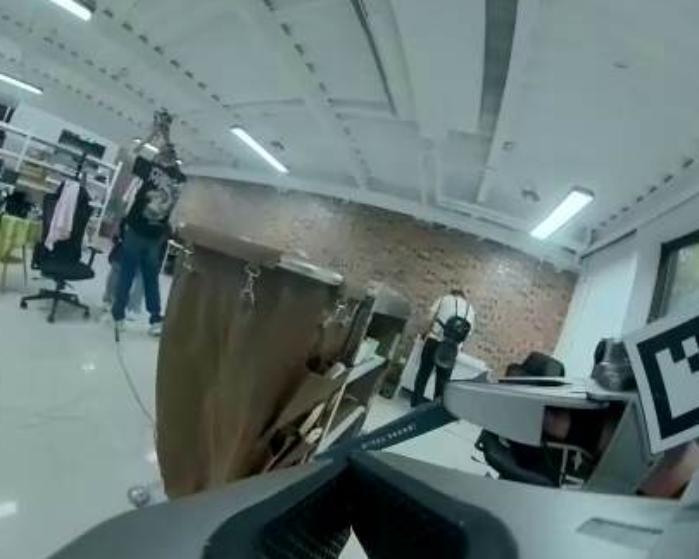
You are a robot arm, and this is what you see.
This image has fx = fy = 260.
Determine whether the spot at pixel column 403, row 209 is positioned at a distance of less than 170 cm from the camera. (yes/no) no
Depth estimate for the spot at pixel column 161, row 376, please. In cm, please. about 52.0 cm
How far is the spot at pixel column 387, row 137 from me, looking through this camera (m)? about 2.940 m
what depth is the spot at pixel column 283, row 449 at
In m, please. about 0.484 m
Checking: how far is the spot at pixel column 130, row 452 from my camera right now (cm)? about 73.8 cm
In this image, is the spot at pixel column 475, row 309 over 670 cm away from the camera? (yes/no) no
